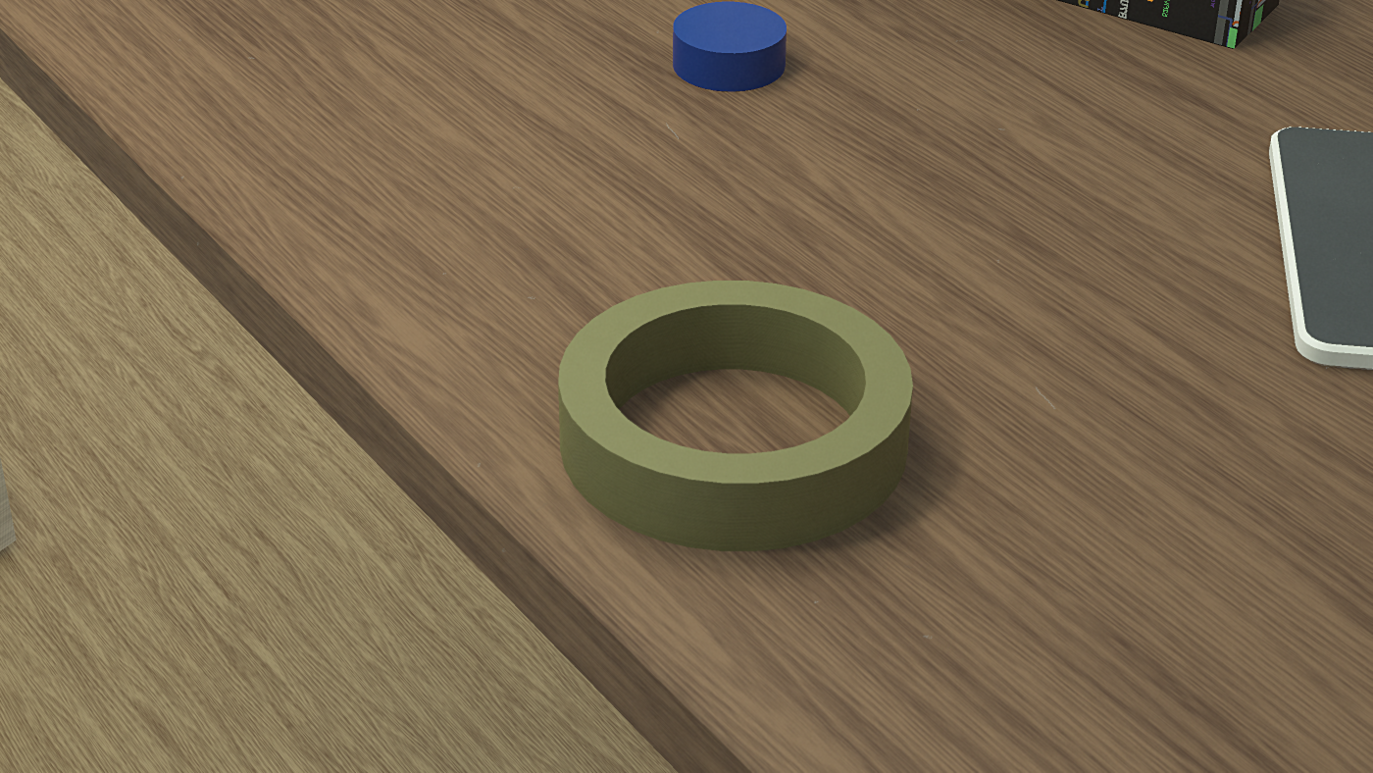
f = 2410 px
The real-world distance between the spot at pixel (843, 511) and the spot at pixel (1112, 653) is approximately 86 mm.
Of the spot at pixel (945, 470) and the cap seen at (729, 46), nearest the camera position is the spot at pixel (945, 470).
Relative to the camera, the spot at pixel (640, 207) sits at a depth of 827 mm.
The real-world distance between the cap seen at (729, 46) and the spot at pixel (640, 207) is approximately 95 mm.
